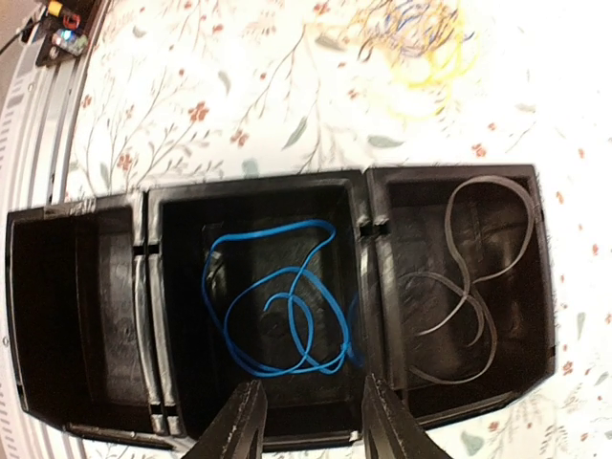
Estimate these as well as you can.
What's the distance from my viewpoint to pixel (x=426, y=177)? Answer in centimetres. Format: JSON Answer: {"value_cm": 17.0}
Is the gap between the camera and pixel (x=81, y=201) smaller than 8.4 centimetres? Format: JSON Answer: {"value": false}
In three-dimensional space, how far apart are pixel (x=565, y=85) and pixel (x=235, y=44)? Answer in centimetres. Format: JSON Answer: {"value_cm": 37.8}
